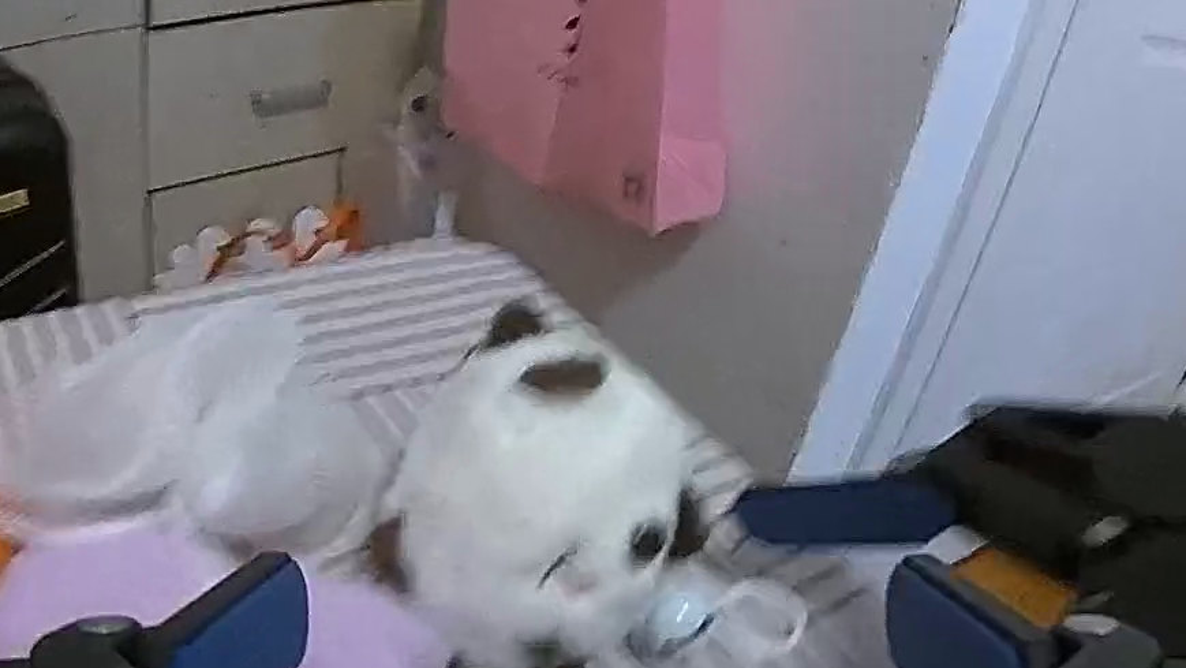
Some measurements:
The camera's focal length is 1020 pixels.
The pink paper bag at x=582, y=44 stays put while the white plush at x=537, y=512 is moved to it. Is that move closer to the camera or farther from the camera?
farther
Based on the image, is the white plush at x=537, y=512 more than 28 millimeters across? True or false?
True.
With respect to the image's vertical axis, is the white plush at x=537, y=512 displaced down or up from the pink paper bag at x=582, y=44?
down
